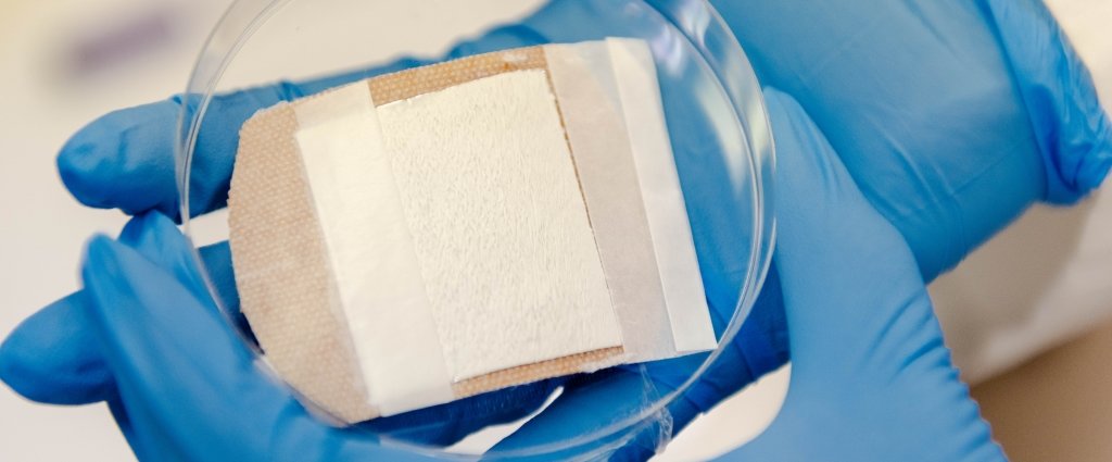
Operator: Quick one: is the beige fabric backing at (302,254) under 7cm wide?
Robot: Yes.
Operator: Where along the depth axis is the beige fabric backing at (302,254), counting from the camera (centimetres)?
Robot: 17
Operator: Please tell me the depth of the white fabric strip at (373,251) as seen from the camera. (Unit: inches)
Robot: 7
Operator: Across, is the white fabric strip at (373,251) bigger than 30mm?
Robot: No.
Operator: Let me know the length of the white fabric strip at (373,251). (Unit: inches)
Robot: 2
